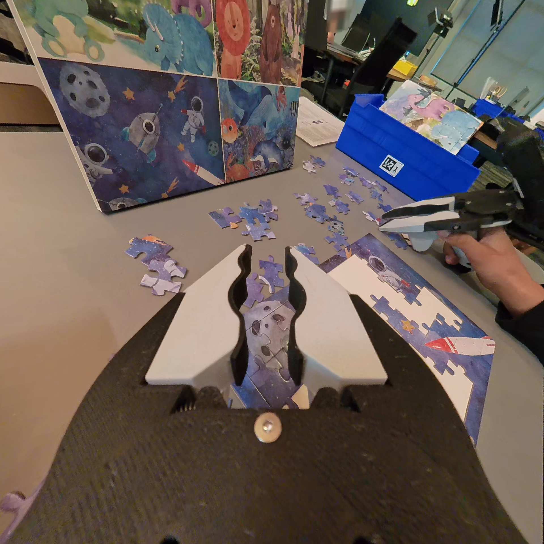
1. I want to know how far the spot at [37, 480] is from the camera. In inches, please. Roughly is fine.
Looks like 4 inches.
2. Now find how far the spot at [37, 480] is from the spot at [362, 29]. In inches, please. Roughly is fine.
I'd say 187 inches.
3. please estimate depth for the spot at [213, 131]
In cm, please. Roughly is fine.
26 centimeters, roughly.
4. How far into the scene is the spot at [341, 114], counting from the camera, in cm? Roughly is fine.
It's 182 centimeters away.
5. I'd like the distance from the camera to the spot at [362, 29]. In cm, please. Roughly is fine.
Close to 312 centimeters.
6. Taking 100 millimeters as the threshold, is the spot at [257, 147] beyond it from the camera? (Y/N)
Y
